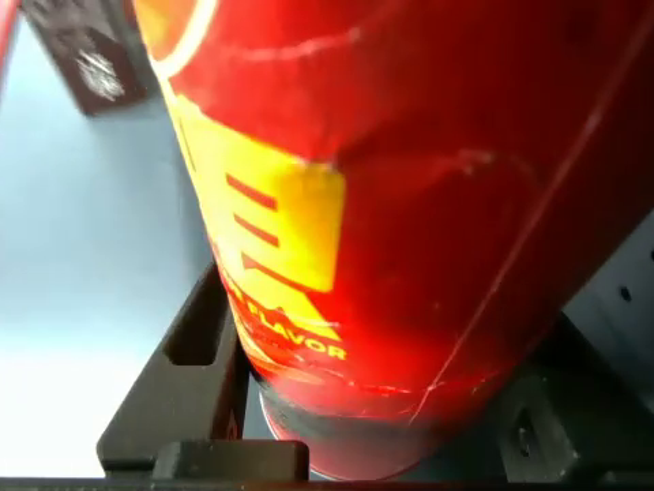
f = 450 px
The estimated distance from the surface at (x=23, y=322) to the surface at (x=93, y=220) is 6 cm.
The surface at (x=26, y=304) and the surface at (x=76, y=347) are 4 cm apart.
Along the camera's viewing axis, the surface at (x=23, y=322) is 21 cm out.
In camera coordinates, the surface at (x=76, y=347) has a depth of 21 cm.
